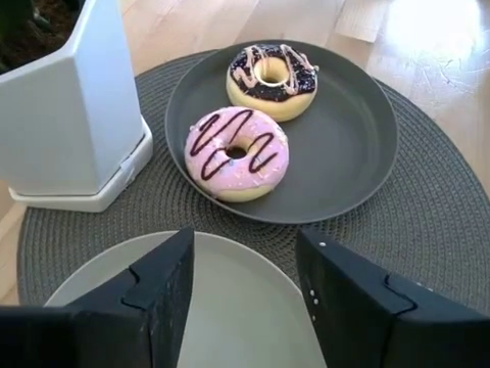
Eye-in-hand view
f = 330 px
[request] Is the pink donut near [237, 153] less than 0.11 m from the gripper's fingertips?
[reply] no
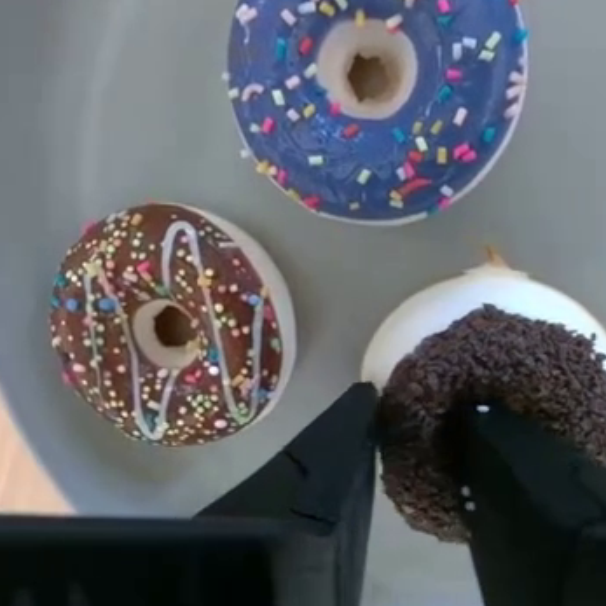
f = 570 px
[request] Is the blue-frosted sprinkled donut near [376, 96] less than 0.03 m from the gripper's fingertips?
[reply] no
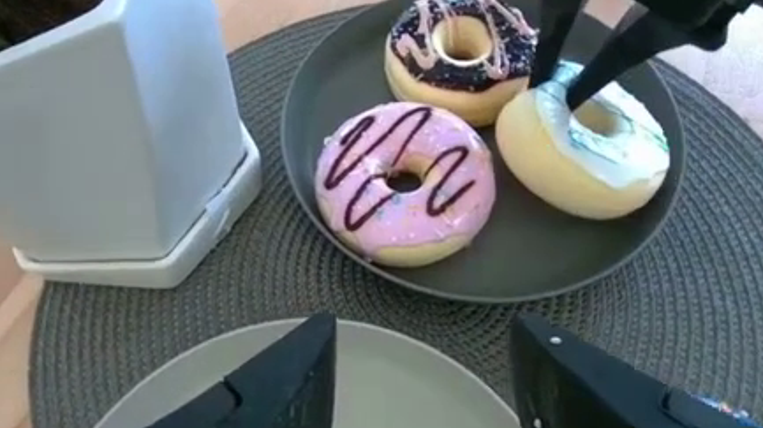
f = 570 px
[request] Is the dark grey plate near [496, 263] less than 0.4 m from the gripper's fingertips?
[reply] yes
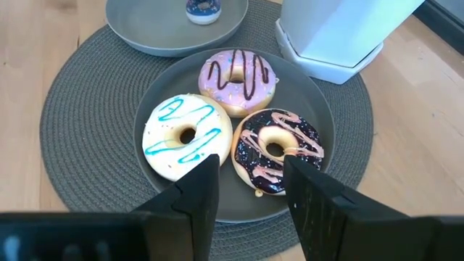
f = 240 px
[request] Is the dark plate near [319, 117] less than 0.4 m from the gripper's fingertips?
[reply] yes
